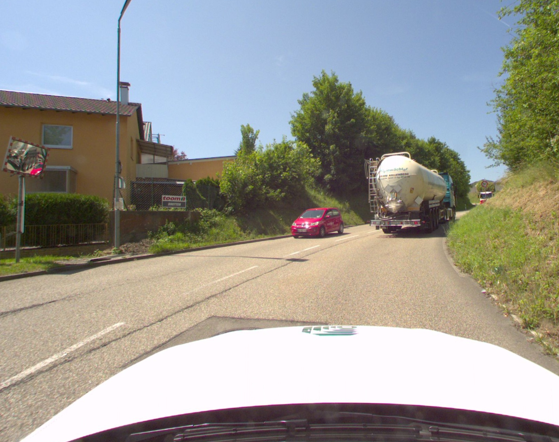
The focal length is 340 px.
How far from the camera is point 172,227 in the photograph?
14.3m

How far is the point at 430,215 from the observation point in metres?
15.9

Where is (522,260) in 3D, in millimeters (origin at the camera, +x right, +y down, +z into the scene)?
(4079, 664, 5184)

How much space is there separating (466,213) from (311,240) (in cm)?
893

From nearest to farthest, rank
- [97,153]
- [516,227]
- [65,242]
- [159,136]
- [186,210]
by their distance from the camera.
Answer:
[516,227]
[65,242]
[186,210]
[97,153]
[159,136]

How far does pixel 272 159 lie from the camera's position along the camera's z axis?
23221 millimetres

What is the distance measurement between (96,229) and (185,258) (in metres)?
4.15

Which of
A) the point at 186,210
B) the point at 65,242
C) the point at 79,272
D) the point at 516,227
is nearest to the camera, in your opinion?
the point at 516,227

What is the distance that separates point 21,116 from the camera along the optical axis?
1852cm

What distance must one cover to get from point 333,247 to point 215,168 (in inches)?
732

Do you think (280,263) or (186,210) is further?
(186,210)

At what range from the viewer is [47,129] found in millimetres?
19111

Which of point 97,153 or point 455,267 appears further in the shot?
point 97,153

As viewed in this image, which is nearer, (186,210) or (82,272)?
(82,272)

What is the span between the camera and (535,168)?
949 centimetres

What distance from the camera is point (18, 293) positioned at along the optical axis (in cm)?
744

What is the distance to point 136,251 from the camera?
12.8 metres

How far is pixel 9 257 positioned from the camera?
37.5 ft

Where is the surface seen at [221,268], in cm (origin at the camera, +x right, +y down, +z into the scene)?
(-146, 122, 935)

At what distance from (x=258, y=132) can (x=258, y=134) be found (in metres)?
0.14

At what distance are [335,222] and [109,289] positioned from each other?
485 inches

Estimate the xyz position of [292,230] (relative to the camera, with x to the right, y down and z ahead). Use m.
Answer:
(0.93, 0.53, 20.55)

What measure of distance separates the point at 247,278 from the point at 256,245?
22.3 feet
